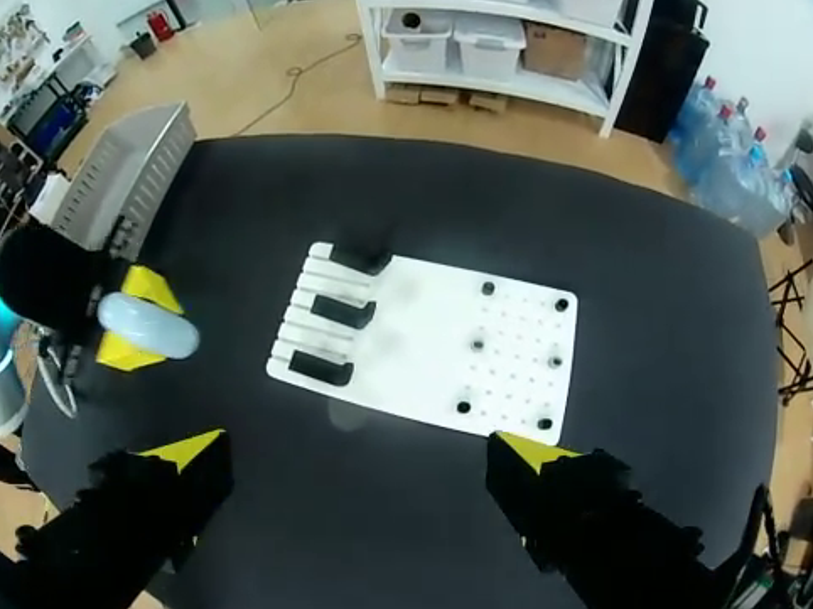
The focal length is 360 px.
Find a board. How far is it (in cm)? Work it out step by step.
Location: (427, 350)
Edges: (409, 419), (441, 265)
Span in pixels = sqrt((441 - 409)**2 + (419 - 265)**2) = 157 px
True span ~ 15.8 cm
Depth = focal length * true span / span in pixels = 360 * 15.8 / 157 = 36.2 cm
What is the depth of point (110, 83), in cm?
259.5
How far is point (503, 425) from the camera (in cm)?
30.0
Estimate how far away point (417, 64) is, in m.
1.348
